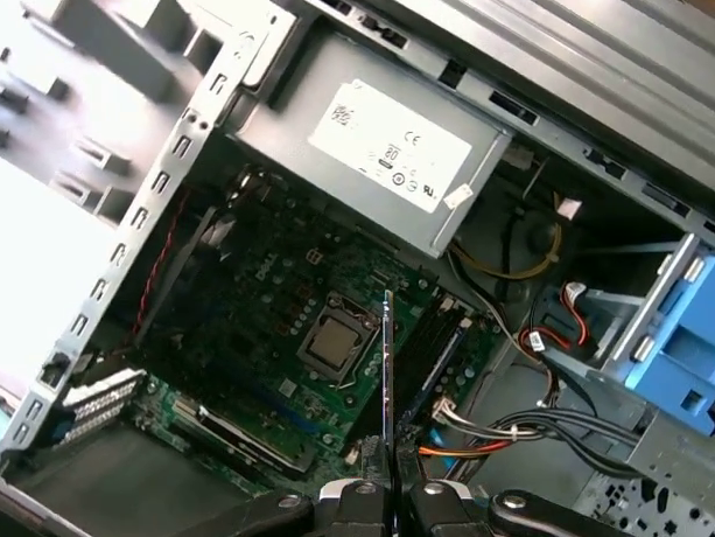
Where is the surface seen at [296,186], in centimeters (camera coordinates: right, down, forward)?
(-5.2, -7.1, 40.1)

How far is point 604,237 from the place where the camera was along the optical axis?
0.370 metres

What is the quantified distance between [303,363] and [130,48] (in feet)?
0.922

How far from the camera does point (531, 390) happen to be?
1.318 ft

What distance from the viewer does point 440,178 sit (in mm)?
250

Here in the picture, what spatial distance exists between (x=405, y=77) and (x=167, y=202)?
0.470ft

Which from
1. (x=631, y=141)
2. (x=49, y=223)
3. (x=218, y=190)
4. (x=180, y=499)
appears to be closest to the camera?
(x=631, y=141)

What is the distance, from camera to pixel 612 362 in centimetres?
24.3

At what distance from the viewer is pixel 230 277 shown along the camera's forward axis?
39.9 cm

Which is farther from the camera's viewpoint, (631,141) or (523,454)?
(523,454)

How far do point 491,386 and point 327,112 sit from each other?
276 mm

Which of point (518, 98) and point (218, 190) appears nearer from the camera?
point (518, 98)

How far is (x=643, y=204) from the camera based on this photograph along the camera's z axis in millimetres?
237

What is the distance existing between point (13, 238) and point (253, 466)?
0.997 ft

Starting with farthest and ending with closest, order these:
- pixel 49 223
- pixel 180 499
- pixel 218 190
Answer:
pixel 49 223
pixel 180 499
pixel 218 190

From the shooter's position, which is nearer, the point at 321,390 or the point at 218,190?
the point at 218,190

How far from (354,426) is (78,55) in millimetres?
409

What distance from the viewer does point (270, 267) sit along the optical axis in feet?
1.309

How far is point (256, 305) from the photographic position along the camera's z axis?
40.0 cm

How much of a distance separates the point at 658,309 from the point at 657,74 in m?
0.261

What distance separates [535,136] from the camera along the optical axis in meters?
0.238

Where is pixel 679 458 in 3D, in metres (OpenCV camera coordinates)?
(0.171, 0.101, 0.240)

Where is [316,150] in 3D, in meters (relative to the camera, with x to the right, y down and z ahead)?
(-0.022, -0.065, 0.254)
